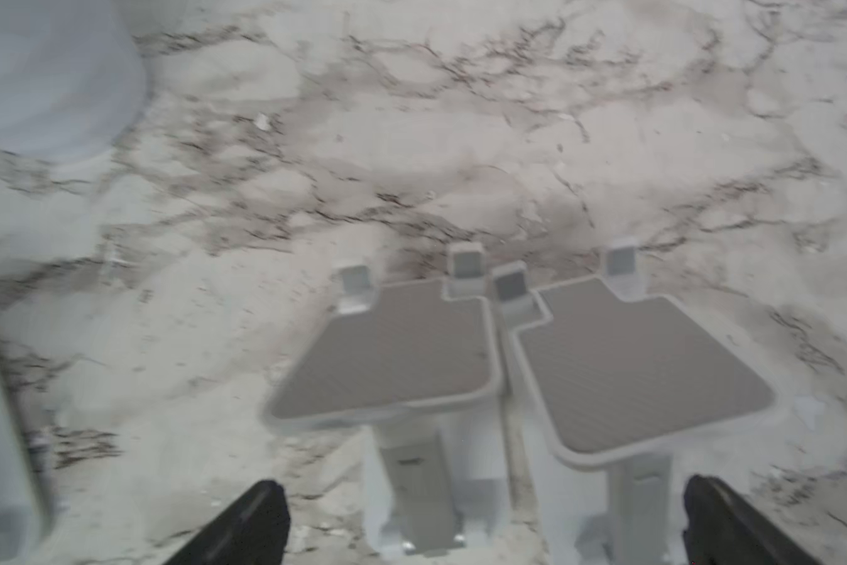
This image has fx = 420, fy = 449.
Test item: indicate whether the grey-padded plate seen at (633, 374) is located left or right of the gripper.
right

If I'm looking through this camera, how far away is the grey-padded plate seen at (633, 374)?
about 13.3 centimeters

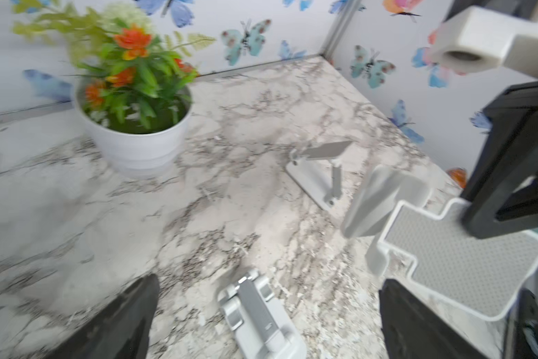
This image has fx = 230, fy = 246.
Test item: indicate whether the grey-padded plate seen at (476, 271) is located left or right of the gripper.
right

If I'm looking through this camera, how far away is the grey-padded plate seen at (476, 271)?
about 14.7 centimeters

